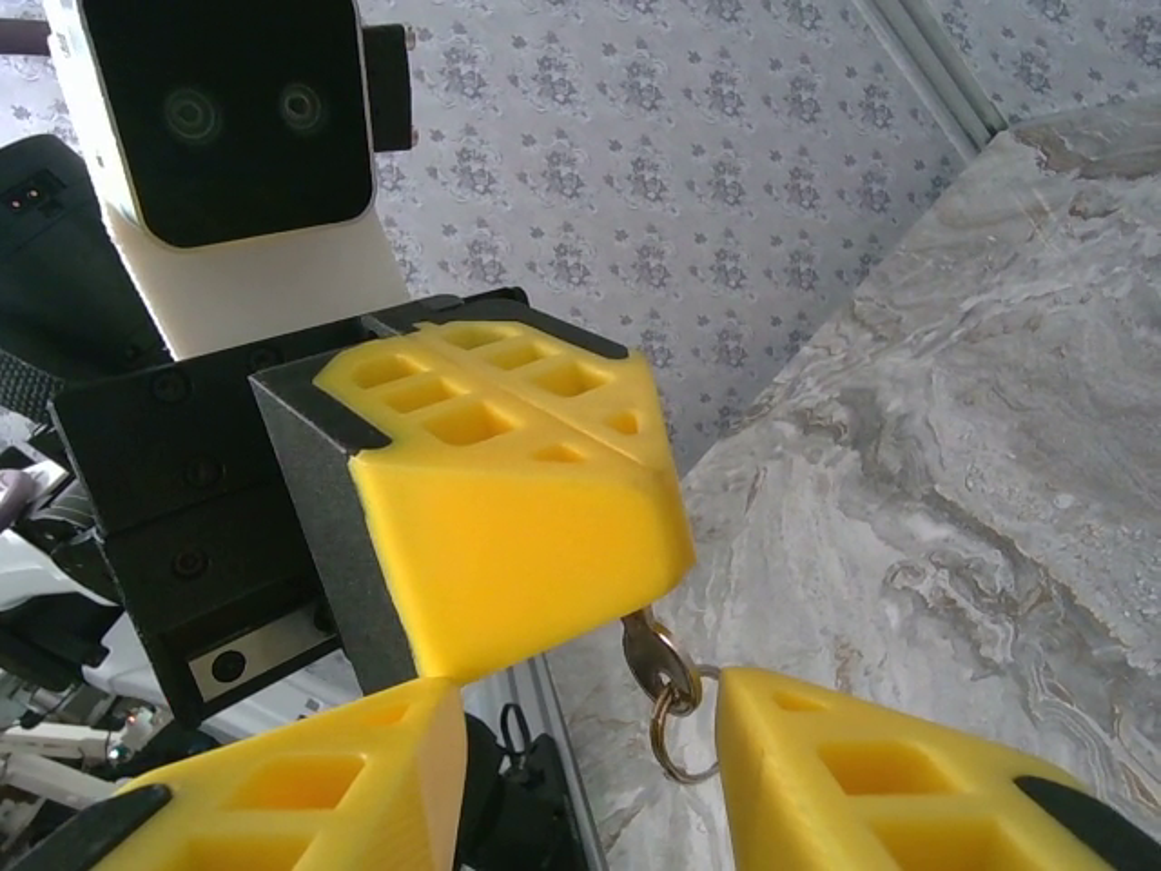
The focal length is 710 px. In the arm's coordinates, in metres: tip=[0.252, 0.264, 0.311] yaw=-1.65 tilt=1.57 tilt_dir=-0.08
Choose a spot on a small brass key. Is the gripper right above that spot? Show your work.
Small brass key: at (650, 654)
Where the gripper would land: (590, 704)
Offset right in the image ≈ 0.009 m
Offset up in the image ≈ 0.006 m
Image right, in the arm's axes = (cos(yaw), sin(yaw)) = (cos(-1.65), sin(-1.65)) = (-0.079, -0.997)
Image up, in the arm's axes = (-sin(yaw), cos(yaw)) = (0.997, -0.079)
Move = offset right × image right + offset up × image up = 0.009 × (-0.079, -0.997) + 0.006 × (0.997, -0.079) = (0.005, -0.009) m
Goal = tip + move = (0.252, 0.264) + (0.005, -0.009) = (0.257, 0.255) m
Length of the move = √(0.005² + (-0.009)²) = 0.010 m
Lined up (within 0.02 m)? 0.010 < 0.02, so yes
